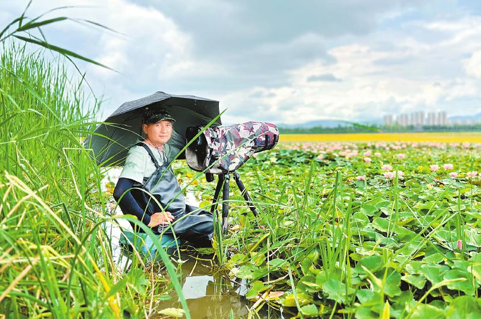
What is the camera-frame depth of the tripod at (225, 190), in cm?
195.4
